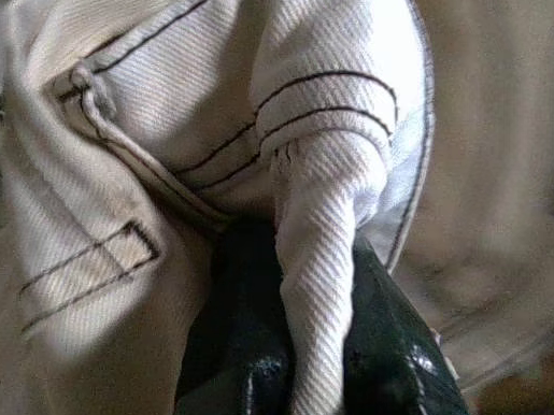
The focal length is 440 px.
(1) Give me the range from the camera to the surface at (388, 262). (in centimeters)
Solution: 11.2 cm.
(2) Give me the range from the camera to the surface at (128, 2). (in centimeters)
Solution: 8.4 cm.
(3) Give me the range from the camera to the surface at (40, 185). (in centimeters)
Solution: 8.1 cm.
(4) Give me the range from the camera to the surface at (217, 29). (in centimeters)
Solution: 7.8 cm.
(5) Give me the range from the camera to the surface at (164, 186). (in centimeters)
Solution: 8.6 cm.
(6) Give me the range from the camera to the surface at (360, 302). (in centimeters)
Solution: 6.3 cm.
